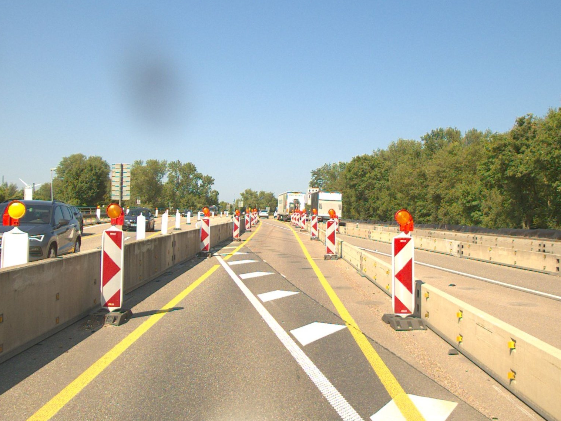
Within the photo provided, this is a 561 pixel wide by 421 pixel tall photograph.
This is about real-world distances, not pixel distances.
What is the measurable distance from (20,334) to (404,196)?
69038mm

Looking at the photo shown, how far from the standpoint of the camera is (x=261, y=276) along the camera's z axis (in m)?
14.3

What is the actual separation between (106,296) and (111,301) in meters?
0.09

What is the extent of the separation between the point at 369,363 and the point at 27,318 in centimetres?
365

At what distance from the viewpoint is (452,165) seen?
60.8 meters

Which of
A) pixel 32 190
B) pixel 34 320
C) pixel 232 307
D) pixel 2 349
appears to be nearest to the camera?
pixel 2 349

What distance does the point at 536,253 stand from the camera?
2430cm

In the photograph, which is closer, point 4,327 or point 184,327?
point 4,327

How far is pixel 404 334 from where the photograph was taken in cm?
787

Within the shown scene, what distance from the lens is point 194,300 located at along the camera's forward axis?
10.3 meters

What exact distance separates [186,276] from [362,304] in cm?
522

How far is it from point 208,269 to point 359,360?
31.6ft

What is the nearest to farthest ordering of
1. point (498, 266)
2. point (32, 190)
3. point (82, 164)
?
point (498, 266) < point (32, 190) < point (82, 164)

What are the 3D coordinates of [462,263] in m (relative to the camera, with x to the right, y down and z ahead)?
(5.57, 1.56, 18.50)

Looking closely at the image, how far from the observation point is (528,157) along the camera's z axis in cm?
3964

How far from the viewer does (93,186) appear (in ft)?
236

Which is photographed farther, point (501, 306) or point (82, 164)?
point (82, 164)

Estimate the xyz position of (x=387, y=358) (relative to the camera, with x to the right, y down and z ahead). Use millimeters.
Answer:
(1148, 1515, 6446)

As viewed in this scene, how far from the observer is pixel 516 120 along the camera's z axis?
4393 cm

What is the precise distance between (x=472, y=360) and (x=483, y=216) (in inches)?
1963

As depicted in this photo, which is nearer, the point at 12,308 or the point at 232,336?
the point at 12,308

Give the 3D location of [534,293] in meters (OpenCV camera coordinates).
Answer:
(4.88, 1.53, 11.63)

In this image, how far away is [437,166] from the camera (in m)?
64.2
